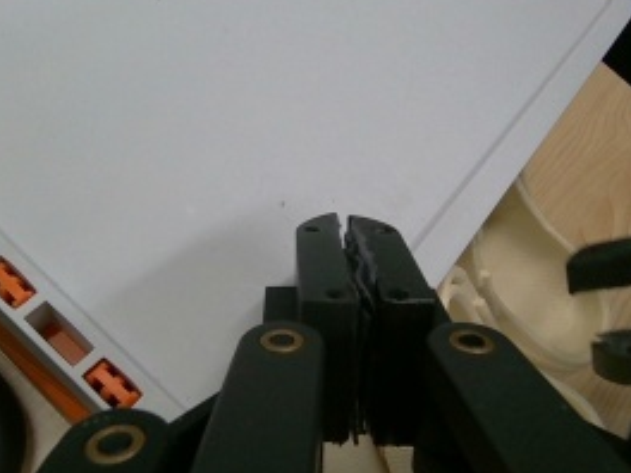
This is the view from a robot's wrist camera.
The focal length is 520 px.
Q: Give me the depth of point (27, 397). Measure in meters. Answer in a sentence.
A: The distance from the camera to point (27, 397) is 0.230 m.
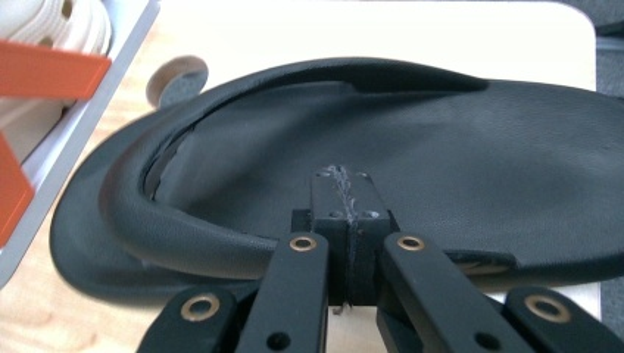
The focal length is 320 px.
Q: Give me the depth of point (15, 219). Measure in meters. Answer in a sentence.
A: The distance from the camera to point (15, 219) is 0.189 m.
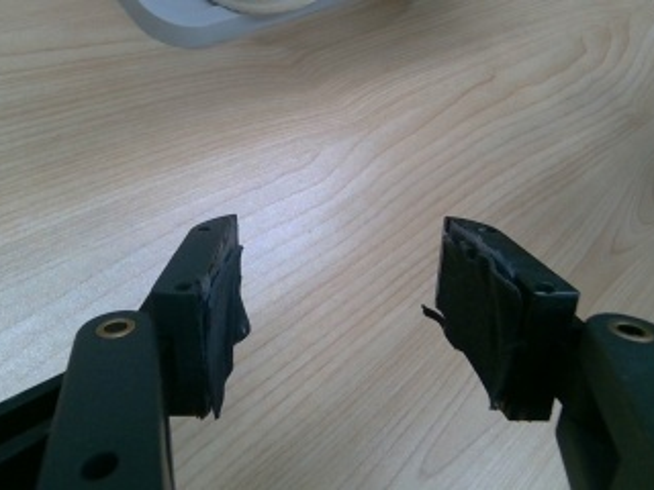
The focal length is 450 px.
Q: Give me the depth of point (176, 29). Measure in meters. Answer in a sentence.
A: The distance from the camera to point (176, 29) is 0.187 m.
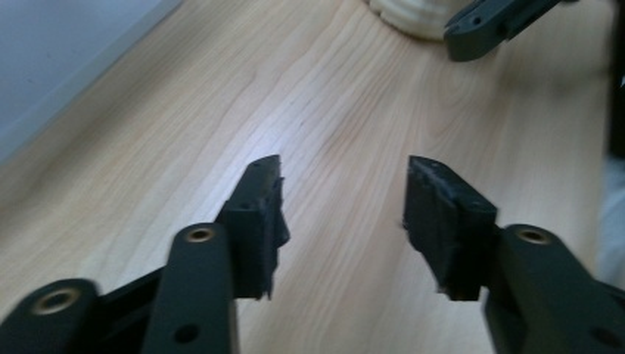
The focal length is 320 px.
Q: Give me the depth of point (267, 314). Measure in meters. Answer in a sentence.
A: The distance from the camera to point (267, 314) is 0.157 m.
